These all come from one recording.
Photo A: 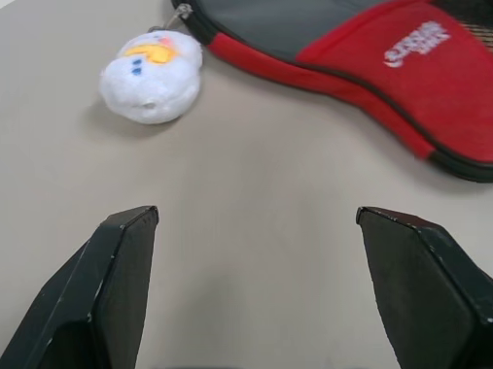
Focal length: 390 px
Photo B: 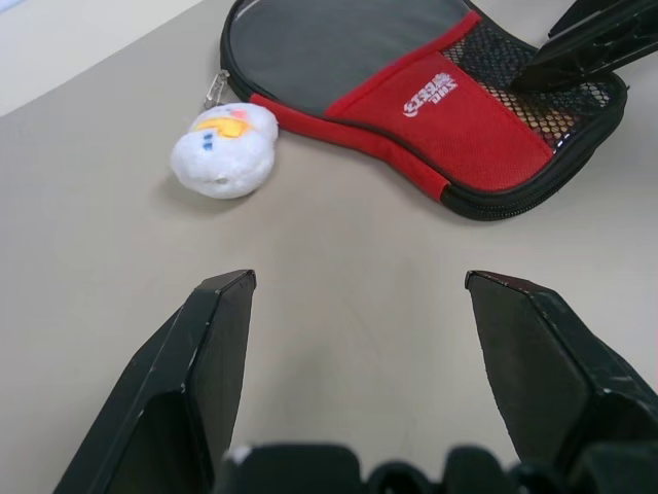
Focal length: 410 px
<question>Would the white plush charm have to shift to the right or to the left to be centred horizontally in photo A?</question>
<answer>right</answer>
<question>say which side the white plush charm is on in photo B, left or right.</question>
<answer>left</answer>
